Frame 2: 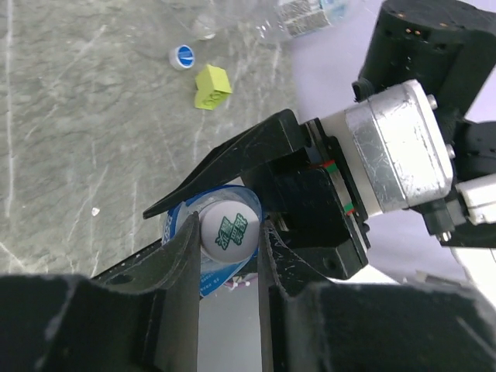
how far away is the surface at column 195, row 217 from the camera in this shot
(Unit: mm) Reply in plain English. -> That's 140 mm.
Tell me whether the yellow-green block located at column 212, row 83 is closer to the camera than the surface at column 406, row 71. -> Nope.
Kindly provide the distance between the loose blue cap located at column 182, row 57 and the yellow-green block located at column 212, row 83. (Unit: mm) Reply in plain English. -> Straight line: 51 mm.
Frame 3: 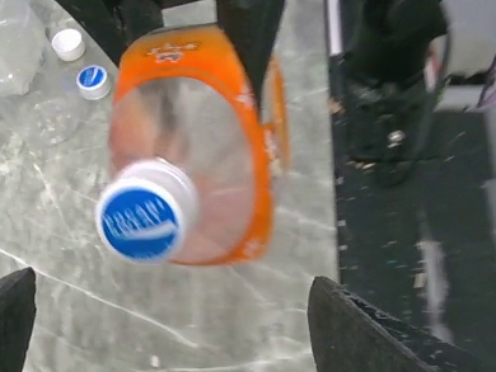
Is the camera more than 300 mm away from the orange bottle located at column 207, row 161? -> Nope.
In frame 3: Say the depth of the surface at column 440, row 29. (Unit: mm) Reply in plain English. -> The camera is 387 mm from the surface at column 440, row 29.
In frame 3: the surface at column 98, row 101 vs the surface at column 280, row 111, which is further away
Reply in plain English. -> The farther one is the surface at column 98, row 101.
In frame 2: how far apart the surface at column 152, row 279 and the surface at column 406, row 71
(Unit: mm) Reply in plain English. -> Around 175 mm.
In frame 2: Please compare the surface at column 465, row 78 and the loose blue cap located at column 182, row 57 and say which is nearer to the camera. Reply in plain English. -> The surface at column 465, row 78 sits closer.
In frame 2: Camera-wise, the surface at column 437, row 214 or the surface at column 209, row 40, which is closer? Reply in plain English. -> It looks like the surface at column 437, row 214 is nearer.
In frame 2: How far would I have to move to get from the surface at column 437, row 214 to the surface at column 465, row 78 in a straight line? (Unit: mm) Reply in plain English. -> Somewhere around 104 mm.
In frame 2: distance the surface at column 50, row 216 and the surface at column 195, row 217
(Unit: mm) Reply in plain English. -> ~254 mm
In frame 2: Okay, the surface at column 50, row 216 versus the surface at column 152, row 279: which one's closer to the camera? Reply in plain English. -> The closer one is the surface at column 152, row 279.
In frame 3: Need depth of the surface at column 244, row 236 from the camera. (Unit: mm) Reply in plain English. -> 210 mm.
